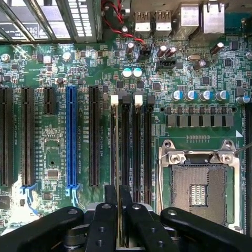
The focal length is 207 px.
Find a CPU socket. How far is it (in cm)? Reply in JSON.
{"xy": [198, 193], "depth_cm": 18.9}
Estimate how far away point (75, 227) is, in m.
0.10
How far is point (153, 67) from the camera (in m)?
0.19
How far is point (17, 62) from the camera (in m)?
0.20
